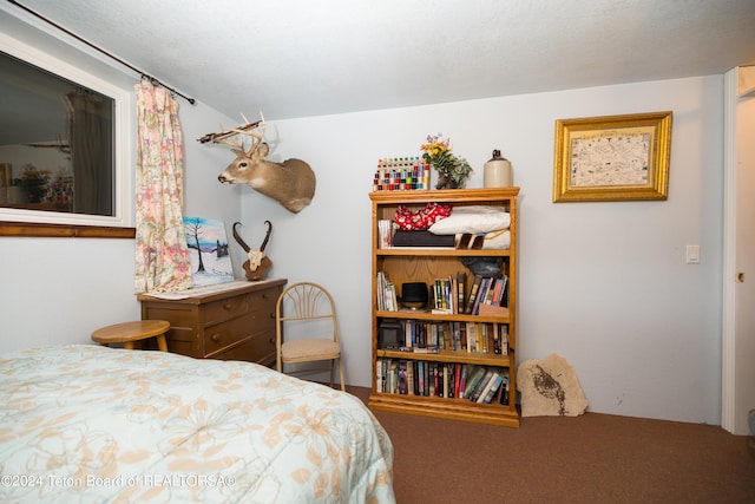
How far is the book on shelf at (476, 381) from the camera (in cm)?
223.8
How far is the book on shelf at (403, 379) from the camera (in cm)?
234.2
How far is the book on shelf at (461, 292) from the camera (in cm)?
224.2
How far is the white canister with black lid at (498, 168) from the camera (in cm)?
218.6
